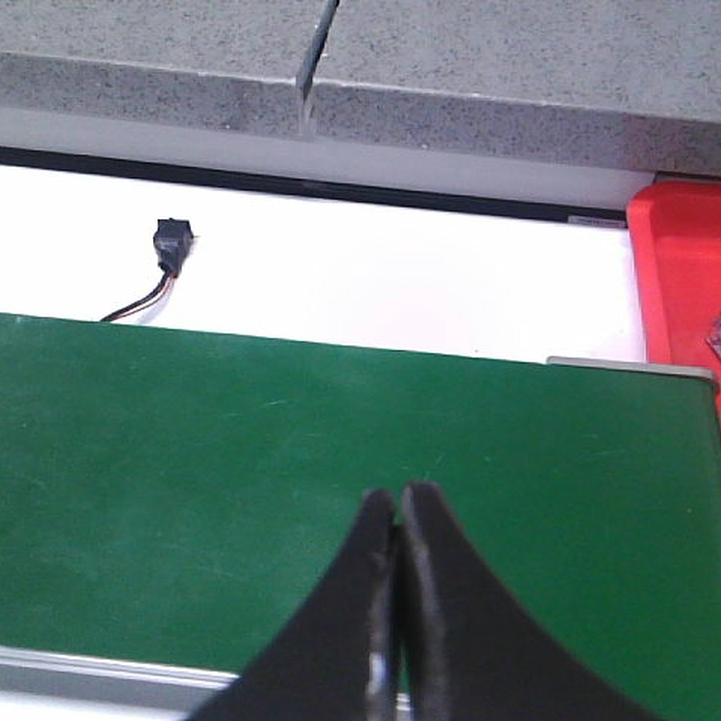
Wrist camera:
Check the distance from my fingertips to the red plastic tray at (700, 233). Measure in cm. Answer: 42.6 cm
